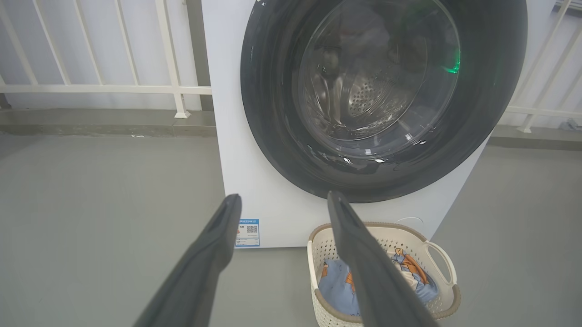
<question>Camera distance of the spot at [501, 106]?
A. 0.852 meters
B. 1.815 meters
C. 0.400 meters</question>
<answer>C. 0.400 meters</answer>
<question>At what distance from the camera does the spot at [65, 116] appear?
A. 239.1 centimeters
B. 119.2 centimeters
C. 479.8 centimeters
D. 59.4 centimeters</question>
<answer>B. 119.2 centimeters</answer>
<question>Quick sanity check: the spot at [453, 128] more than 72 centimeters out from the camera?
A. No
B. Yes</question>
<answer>A. No</answer>
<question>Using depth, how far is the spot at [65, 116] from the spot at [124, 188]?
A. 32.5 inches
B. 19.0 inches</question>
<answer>A. 32.5 inches</answer>
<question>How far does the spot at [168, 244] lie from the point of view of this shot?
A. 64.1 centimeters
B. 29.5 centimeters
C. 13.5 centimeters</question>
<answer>A. 64.1 centimeters</answer>
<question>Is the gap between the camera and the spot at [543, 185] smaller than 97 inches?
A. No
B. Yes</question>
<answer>B. Yes</answer>
